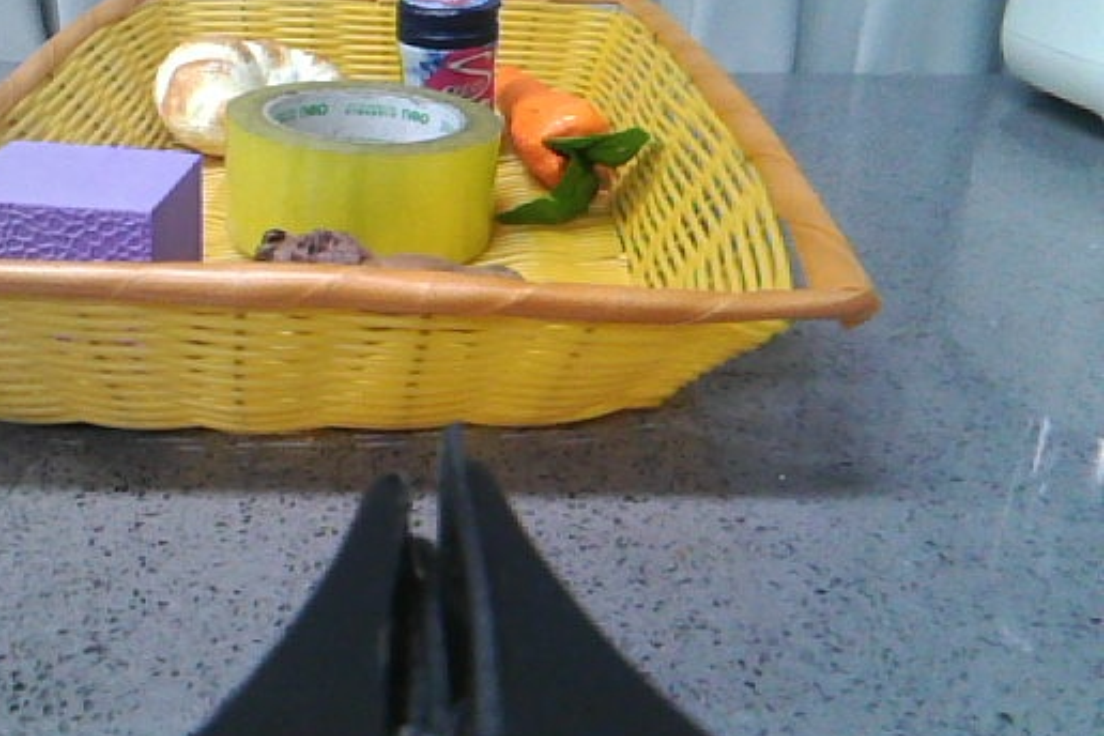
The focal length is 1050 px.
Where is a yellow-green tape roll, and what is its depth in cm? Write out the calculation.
Position in the image: (360, 167)
Edges: (226, 165), (497, 174)
Span in the image = sqrt((497 - 226)^2 + (174 - 165)^2) = 271 px
Real span ≈ 10.4 cm
Depth = focal length * real span / span in the image = 1050 * 10.4 / 271 = 40.3 cm
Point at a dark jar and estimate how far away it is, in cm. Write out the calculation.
Position in the image: (446, 39)
Edges: (398, 40), (497, 46)
Span in the image = sqrt((497 - 398)^2 + (46 - 40)^2) = 99 px
Real span ≈ 4.5 cm
Depth = focal length * real span / span in the image = 1050 * 4.5 / 99 = 47.7 cm
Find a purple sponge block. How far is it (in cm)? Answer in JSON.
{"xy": [67, 197], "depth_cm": 28.7}
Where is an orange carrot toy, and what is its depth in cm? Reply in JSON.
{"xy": [559, 129], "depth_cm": 46.2}
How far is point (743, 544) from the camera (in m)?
0.264
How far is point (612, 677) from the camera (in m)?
0.074
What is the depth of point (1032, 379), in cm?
34.2
